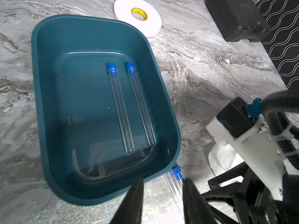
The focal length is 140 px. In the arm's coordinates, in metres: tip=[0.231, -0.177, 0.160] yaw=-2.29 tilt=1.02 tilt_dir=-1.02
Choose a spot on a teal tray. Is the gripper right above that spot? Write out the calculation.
Teal tray: pixel (36, 74)
Where the gripper would land: (122, 187)
Gap right in the image ≈ -0.122 m
Gap up in the image ≈ 0.107 m
Image right, in the arm's axes = (cos(yaw), sin(yaw)) = (cos(-2.29), sin(-2.29)) = (-0.659, -0.752)
Image up, in the arm's axes = (-sin(yaw), cos(yaw)) = (0.752, -0.659)
Move = gap right × image right + gap up × image up = -0.122 × (-0.659, -0.752) + 0.107 × (0.752, -0.659) = (0.161, 0.021) m
Goal = tip + move = (0.231, -0.177) + (0.161, 0.021) = (0.392, -0.156) m
Length of the move = √(0.161² + 0.021²) = 0.162 m
Lined up (within 0.02 m)? 0.162 ≥ 0.02, so no
